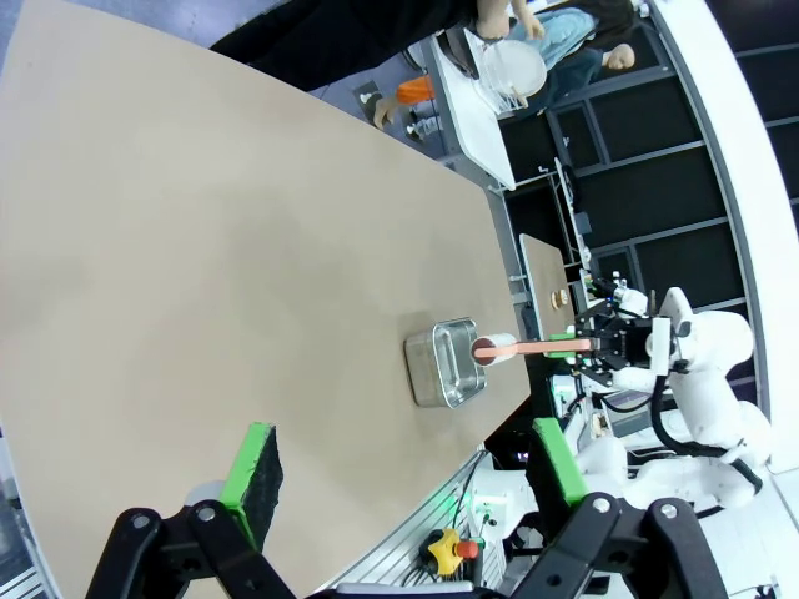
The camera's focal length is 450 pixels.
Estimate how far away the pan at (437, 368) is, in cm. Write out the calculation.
Real span ≈ 12.5 cm
Edges: (437, 324), (452, 407)
Span in pixels = √((452 − 437)² + (407 − 324)²) = 84 px
Distance = focal length × real span / span in pixels = 450 × 12.5 / 84 = 67.0 cm
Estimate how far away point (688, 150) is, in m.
3.503
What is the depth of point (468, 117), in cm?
134.6
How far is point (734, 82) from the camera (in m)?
2.916
